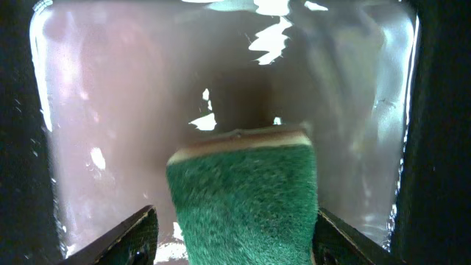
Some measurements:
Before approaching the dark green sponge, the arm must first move 0.2 in right and 0.7 in up.
